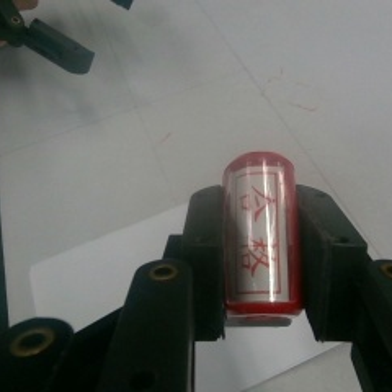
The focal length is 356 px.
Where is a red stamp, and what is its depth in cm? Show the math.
Location: (260, 238)
Opposite edges: (257, 152), (265, 314)
Apparent size = sqrt((265 - 257)**2 + (314 - 152)**2) = 162 px
Real size ~ 4.3 cm
Depth = focal length * real size / apparent size = 356 * 4.3 / 162 = 9.4 cm
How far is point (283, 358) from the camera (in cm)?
16.9
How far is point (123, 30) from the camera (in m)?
0.324
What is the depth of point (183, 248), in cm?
7.7
